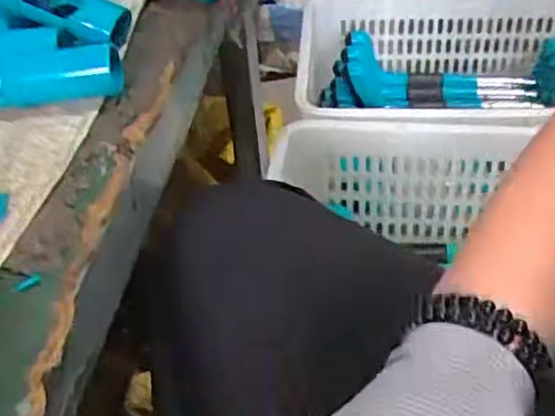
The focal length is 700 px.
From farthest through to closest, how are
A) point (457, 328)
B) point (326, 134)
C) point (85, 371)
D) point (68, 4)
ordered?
1. point (326, 134)
2. point (68, 4)
3. point (85, 371)
4. point (457, 328)

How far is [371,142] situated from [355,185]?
0.081 metres

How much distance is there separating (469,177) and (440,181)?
3.8 centimetres

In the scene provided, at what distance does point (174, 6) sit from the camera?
489mm

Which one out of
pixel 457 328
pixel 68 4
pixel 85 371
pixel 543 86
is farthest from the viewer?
pixel 543 86

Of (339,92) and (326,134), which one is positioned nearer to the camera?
(326,134)

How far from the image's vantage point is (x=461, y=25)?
3.748 ft

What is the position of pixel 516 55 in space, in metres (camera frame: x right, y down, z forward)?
(0.413, -0.262, 1.169)

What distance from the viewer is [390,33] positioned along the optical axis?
3.807 ft

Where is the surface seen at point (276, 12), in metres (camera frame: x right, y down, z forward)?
(-0.002, -0.398, 1.399)

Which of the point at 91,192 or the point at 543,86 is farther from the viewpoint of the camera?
the point at 543,86

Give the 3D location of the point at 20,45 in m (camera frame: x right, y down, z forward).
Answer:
(-0.153, -0.097, 0.416)

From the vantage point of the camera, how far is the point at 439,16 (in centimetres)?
113.1

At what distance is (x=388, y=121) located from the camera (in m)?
0.860

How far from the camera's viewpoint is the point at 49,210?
0.339 meters

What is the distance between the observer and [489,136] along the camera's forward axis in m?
0.835

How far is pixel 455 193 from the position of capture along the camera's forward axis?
0.916m

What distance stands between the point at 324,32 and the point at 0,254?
3.061ft

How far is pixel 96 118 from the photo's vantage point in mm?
393

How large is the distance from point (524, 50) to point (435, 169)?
0.412 meters

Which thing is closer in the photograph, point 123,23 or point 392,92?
point 123,23

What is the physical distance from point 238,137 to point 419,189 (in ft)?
0.831

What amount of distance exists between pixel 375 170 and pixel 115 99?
0.561m
